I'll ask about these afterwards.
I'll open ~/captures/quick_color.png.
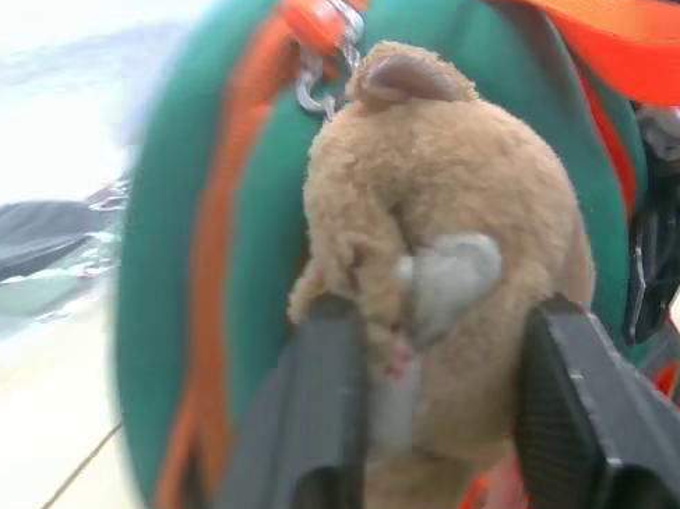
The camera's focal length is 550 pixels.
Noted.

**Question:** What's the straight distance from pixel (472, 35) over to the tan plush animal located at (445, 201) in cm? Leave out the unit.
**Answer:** 6.7

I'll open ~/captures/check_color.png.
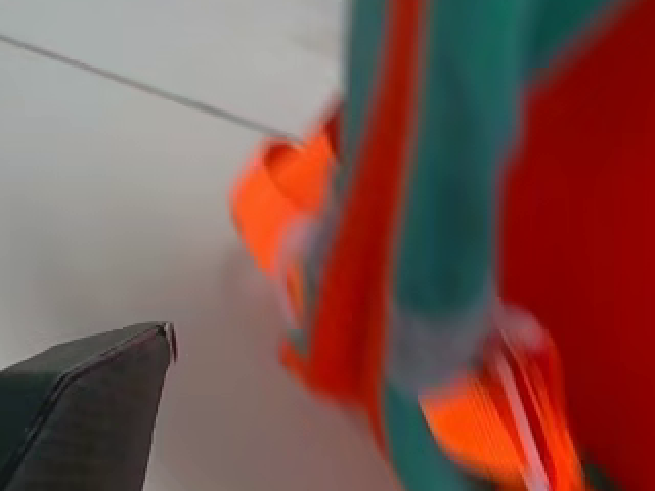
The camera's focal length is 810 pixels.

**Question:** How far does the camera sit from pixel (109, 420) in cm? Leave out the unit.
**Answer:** 8.4

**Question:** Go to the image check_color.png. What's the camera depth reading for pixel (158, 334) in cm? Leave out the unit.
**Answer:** 10.1

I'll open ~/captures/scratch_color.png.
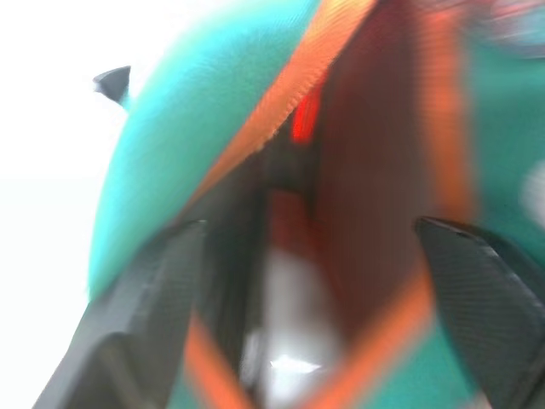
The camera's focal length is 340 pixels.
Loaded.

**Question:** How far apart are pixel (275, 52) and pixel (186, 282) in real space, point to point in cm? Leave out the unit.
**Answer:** 6.1

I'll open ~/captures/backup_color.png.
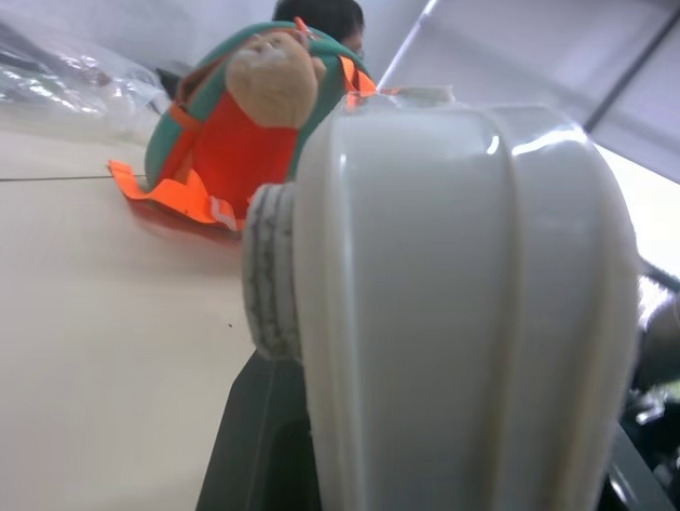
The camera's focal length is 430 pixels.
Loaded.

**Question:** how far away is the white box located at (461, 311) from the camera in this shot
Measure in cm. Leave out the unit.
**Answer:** 5.4

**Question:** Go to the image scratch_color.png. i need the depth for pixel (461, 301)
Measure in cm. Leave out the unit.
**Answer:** 7.9

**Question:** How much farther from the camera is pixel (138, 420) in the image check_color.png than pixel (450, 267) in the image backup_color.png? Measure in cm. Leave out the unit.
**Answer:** 4.1

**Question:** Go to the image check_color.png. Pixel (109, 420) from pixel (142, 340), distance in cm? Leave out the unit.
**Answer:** 1.4

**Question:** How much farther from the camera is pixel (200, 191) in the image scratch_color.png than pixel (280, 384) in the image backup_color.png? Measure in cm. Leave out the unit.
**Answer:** 3.0

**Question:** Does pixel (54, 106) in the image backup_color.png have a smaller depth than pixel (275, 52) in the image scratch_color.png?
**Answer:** Nope.

